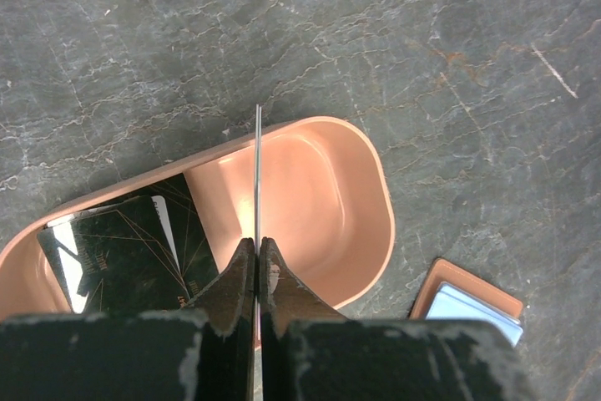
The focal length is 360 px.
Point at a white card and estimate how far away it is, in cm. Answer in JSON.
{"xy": [159, 202], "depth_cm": 17.9}
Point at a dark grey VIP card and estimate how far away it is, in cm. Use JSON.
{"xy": [108, 250], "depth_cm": 17.4}
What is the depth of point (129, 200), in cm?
17.3
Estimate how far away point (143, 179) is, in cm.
16.3
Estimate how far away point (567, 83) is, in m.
0.288
